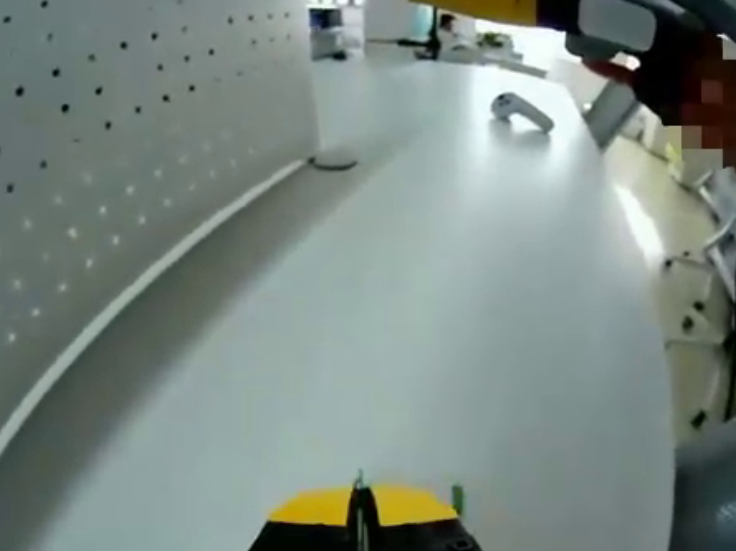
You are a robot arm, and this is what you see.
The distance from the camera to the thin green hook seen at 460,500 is 0.124 m.
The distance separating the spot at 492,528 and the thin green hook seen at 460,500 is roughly 0.020 m.
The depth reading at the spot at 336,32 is 3.484 m.
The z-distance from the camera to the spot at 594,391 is 0.162 m.
